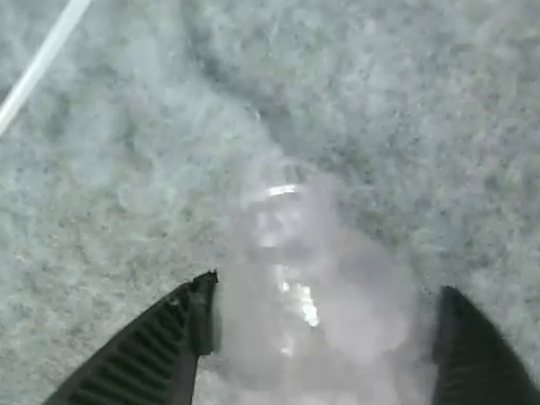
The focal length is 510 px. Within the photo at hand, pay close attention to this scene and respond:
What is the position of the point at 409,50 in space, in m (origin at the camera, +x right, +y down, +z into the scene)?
(0.032, -0.035, 0.117)

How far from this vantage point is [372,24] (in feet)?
0.38

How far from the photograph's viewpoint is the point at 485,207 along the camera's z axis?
0.13 metres

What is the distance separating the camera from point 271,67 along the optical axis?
119 millimetres

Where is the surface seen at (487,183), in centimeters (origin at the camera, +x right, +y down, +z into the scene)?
(5.5, -0.5, 12.9)

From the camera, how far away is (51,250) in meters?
0.14

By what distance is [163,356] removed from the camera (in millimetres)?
105

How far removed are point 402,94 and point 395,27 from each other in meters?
0.01

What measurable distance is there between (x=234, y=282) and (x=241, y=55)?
5.8 centimetres

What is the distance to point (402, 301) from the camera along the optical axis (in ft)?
0.46

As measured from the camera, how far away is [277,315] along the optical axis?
0.13 m

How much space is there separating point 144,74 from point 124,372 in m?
0.07

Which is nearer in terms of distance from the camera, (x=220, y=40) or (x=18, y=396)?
(x=220, y=40)

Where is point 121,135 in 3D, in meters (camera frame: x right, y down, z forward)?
(-0.036, -0.016, 0.125)

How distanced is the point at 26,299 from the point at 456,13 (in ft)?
0.43

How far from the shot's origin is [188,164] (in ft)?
0.42

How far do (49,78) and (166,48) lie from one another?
29 millimetres

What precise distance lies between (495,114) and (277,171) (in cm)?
5.4

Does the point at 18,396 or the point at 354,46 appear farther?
the point at 18,396

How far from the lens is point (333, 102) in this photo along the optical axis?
0.399 ft
